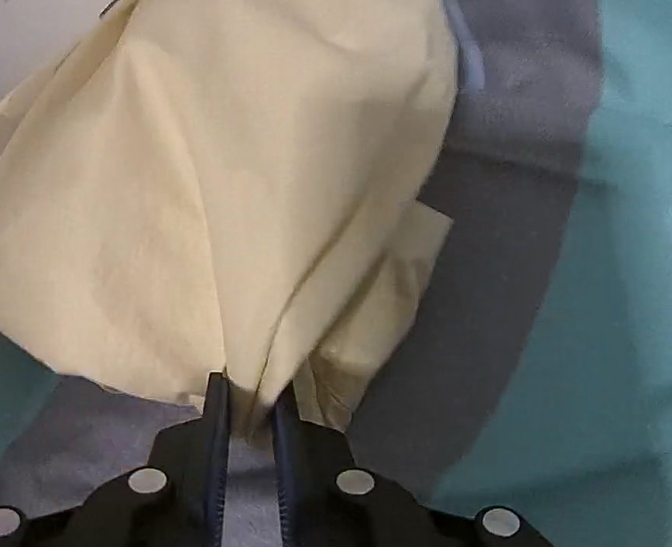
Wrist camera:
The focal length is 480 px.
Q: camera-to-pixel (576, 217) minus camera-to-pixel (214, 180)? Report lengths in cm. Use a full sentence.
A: Seen from the camera, pixel (576, 217) lies further off than pixel (214, 180) by about 6.5 centimeters.
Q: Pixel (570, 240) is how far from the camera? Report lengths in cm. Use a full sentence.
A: From the look of it, pixel (570, 240) is 18.8 centimeters from the camera.
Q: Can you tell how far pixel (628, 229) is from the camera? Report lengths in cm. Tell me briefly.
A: Along the camera's viewing axis, pixel (628, 229) is 17.9 centimeters out.
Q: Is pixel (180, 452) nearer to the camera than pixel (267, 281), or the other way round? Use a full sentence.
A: Between pixel (267, 281) and pixel (180, 452), the one more in the foreground is pixel (180, 452).
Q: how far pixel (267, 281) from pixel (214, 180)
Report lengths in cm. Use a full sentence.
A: Measured in 3D, the distance from pixel (267, 281) to pixel (214, 180) is 3.3 centimeters.
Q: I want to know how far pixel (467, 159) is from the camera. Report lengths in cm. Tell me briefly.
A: In camera coordinates, pixel (467, 159) has a depth of 22.8 centimeters.
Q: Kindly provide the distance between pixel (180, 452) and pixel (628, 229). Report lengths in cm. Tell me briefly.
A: The distance of pixel (180, 452) from pixel (628, 229) is about 19.1 centimeters.
